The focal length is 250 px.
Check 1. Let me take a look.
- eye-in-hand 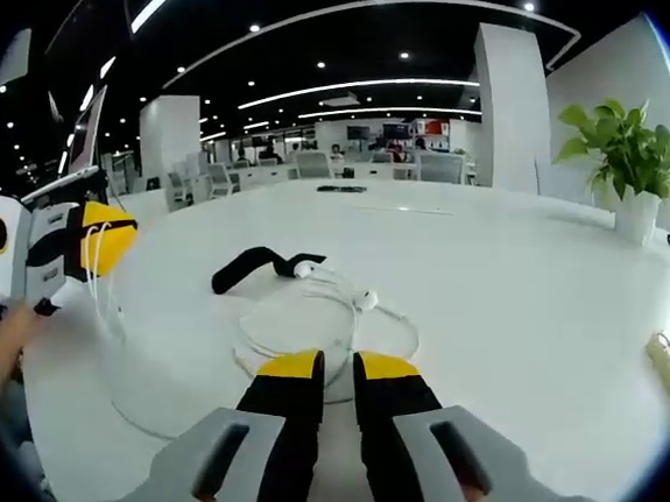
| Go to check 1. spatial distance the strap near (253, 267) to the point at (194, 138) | 203 inches |
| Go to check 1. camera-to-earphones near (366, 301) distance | 7 inches |
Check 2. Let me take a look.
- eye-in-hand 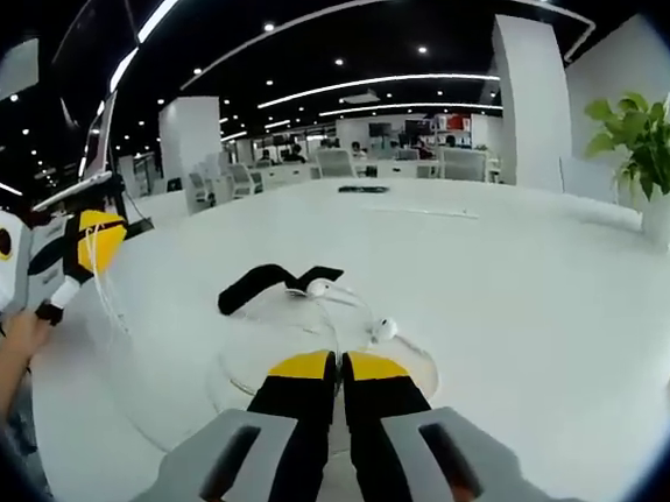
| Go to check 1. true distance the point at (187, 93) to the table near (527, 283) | 233 inches |
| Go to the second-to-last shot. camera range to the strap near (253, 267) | 8 inches |
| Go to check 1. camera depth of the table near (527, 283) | 7 inches |
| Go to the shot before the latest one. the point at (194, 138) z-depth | 156 inches |
